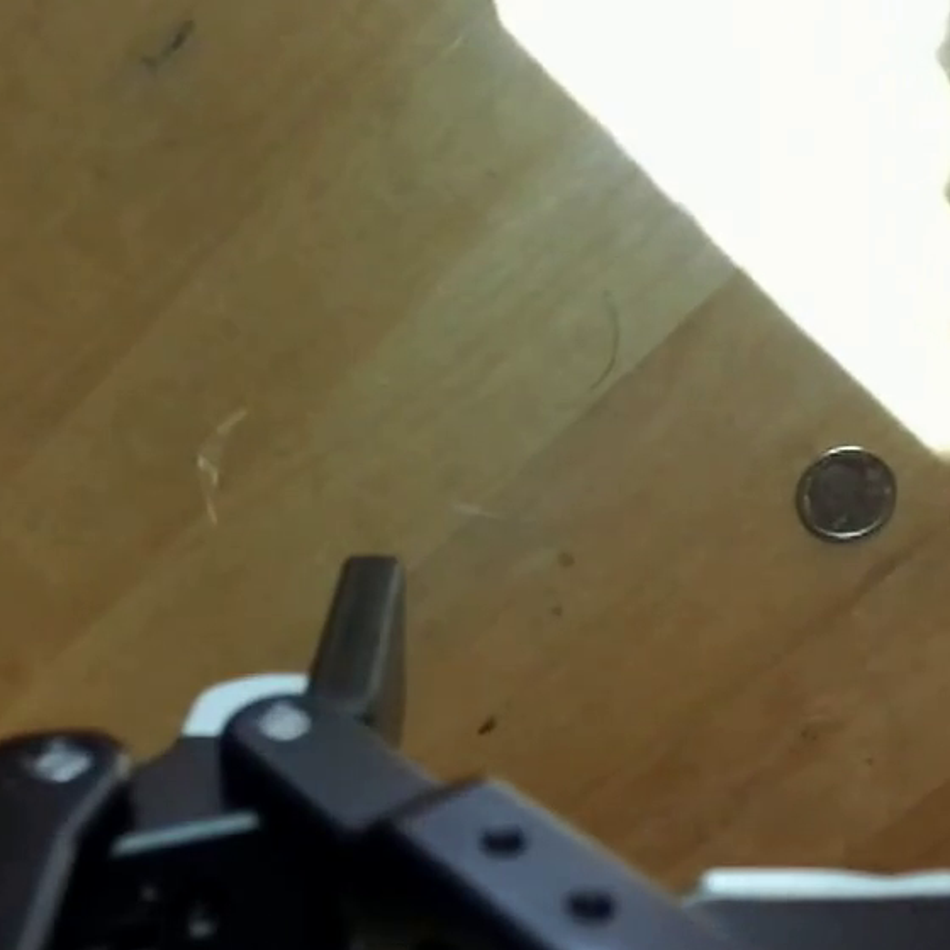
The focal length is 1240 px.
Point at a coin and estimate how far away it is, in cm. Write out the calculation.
Pixel: (843, 496)
Endpoints: (794, 495), (896, 495)
Apparent span = 896 - 794 = 102 px
Actual span ≈ 2.5 cm
Depth = focal length · actual span / apparent span = 1240 · 2.5 / 102 = 30.4 cm
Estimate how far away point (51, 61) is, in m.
0.280
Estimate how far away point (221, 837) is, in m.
0.112
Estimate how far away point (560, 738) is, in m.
0.337
